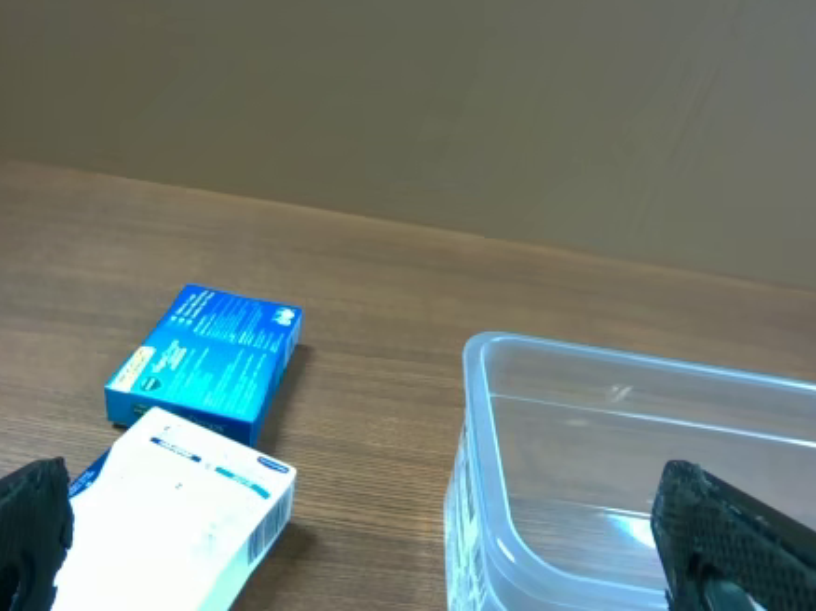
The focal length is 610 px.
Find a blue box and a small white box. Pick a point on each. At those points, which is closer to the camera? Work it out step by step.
Blue box: at (209, 360), depth ~ 34.9 cm
Small white box: at (181, 498), depth ~ 24.6 cm
Depths: 24.6 < 34.9
Closer to the camera: small white box
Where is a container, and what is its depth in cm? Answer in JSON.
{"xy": [582, 414], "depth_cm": 29.9}
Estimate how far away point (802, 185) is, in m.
0.59
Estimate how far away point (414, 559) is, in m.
0.29
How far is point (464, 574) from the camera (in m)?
0.24
